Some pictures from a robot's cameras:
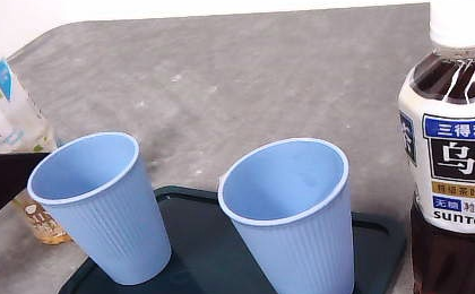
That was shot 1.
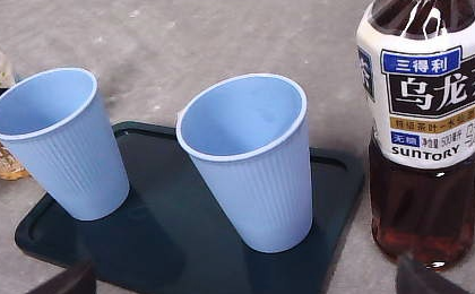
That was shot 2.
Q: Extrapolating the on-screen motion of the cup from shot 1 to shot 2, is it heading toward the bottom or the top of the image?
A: The top.
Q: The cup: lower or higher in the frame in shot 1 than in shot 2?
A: Lower.
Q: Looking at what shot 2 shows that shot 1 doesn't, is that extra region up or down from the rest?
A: Down.
